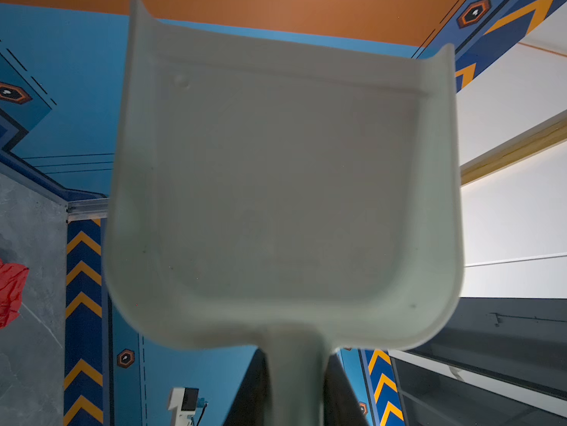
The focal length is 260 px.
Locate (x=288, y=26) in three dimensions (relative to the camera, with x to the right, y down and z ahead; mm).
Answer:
(8, -241, 358)

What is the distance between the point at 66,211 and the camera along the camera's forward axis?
0.718m

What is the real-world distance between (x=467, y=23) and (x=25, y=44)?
2.046 ft

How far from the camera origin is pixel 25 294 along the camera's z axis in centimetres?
54.0

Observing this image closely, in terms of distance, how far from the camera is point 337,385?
2.96 inches

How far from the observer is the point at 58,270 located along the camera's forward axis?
0.658 m

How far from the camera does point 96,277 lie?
772 millimetres

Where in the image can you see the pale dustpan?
(282, 196)

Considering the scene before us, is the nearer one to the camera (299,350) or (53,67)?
(299,350)

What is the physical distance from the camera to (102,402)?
2.313 ft

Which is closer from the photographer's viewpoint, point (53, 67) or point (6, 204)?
point (53, 67)

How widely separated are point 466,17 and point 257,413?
0.550 metres

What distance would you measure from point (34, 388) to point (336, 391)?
749mm

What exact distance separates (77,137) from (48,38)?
0.745 feet

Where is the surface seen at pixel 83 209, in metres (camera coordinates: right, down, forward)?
(-0.587, -0.009, 0.786)

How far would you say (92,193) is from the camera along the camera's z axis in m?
0.753

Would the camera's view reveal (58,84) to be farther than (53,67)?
Yes

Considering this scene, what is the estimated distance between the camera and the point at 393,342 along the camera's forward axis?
0.085 meters
